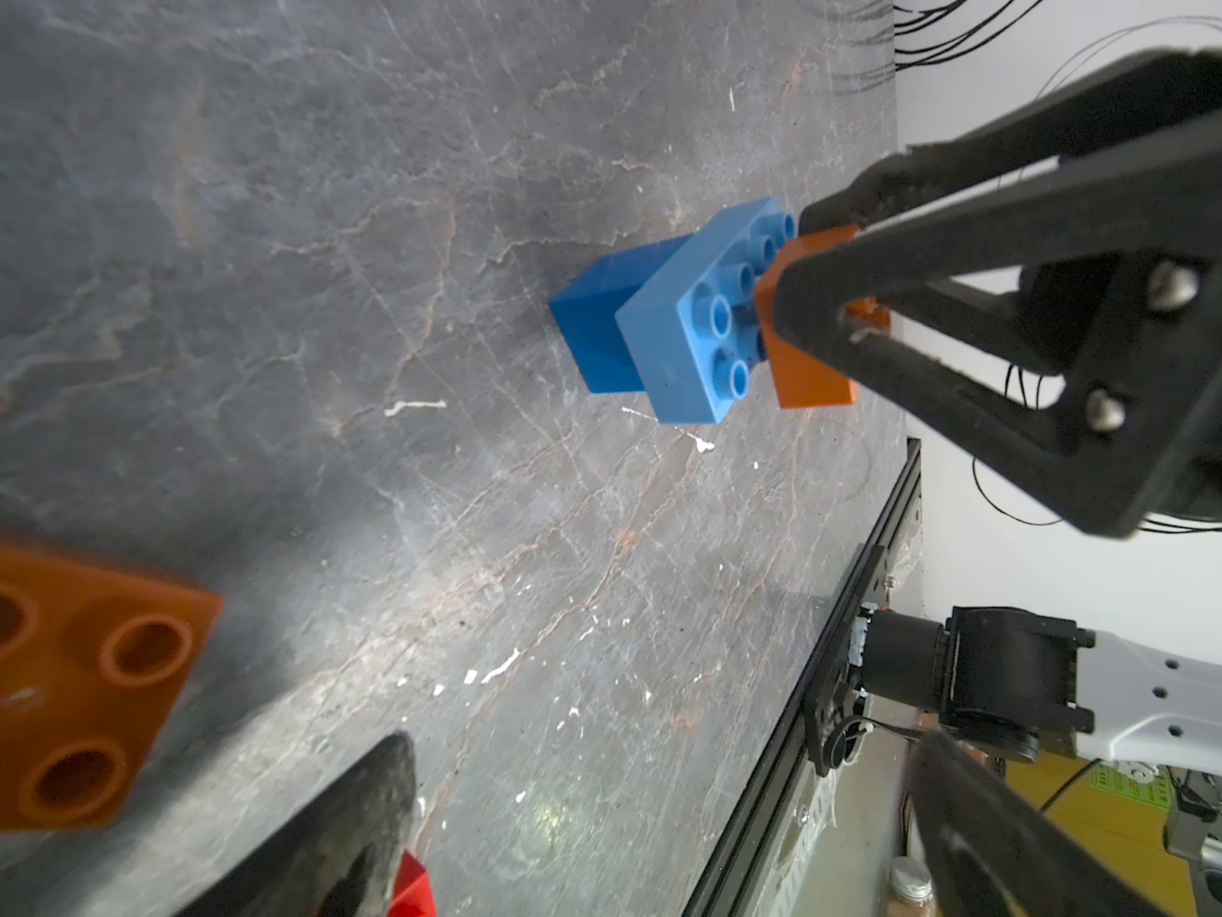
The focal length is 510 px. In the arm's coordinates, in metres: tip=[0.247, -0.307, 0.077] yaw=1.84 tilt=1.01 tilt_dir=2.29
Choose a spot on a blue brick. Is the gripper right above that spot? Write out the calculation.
Blue brick: pixel (686, 322)
Spot straight below the gripper: (443, 655)
Gap right in the picture: about 0.030 m
Gap up in the picture: about 0.079 m
Picture right, in the arm's axes = (cos(yaw), sin(yaw)) = (cos(1.84), sin(1.84)) = (-0.266, 0.964)
Picture up, in the arm's axes = (-sin(yaw), cos(yaw)) = (-0.964, -0.266)
Move = gap right * picture right + gap up * picture up = 0.030 * (-0.266, 0.964) + 0.079 * (-0.964, -0.266) = (-0.084, 0.008) m
New position = tip + move = (0.247, -0.307) + (-0.084, 0.008) = (0.163, -0.299) m
Distance to move = sqrt((-0.084)^2 + 0.008^2) = 0.084 m
Lined up (within 0.02 m)? 0.084 >= 0.02, so no
